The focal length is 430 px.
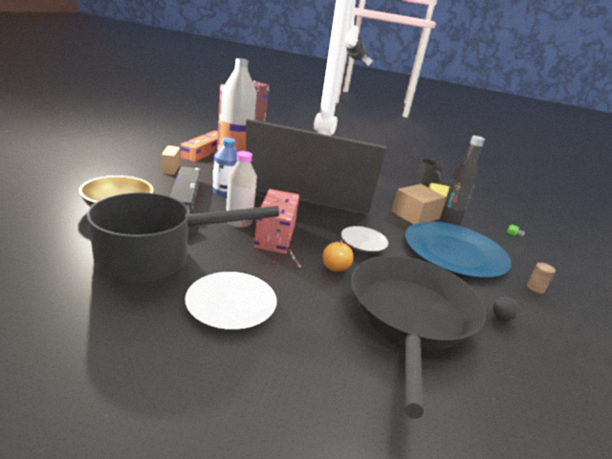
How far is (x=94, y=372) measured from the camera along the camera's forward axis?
57.2 cm

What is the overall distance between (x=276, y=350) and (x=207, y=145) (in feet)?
2.730

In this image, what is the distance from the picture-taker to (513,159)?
184.8 centimetres

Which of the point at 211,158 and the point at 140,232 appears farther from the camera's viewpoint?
the point at 211,158

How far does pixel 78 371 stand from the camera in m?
0.569

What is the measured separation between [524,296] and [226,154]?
744mm

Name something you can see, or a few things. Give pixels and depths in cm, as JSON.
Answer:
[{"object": "bottle", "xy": [241, 186], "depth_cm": 92.6}, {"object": "plate", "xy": [230, 300], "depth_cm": 73.7}, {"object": "mug", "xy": [428, 172], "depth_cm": 133.0}]

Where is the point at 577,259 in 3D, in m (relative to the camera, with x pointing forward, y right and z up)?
(1.086, 0.684, -0.076)

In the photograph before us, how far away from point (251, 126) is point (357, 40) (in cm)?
66.3

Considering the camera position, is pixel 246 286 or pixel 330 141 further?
pixel 330 141

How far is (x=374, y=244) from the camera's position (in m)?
0.988

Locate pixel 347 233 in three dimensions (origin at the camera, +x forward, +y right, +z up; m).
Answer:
(0.994, 0.096, -0.010)

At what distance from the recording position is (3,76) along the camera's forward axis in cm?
179.3

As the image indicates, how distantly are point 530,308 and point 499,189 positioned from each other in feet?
2.323

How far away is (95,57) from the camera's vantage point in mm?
2415

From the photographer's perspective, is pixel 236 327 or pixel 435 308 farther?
pixel 435 308

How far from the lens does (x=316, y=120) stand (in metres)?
1.430

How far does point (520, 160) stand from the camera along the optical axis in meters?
1.853
